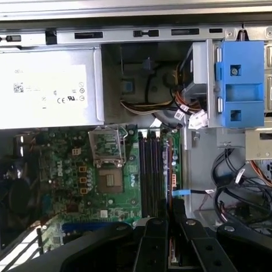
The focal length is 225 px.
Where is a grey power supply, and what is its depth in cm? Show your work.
Pixel: (38, 85)
Opposite edges: (38, 52), (41, 127)
Apparent size = √((41 - 38)² + (127 - 52)²) = 75 px
Real size ≈ 7.6 cm
Depth = focal length · real size / apparent size = 225 · 7.6 / 75 = 22.8 cm
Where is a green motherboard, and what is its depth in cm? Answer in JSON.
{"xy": [78, 164], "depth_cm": 37.7}
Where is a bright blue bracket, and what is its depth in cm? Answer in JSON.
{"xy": [242, 85], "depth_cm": 21.9}
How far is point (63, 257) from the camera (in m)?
0.08
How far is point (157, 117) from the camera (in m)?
0.38
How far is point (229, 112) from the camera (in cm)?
21.6
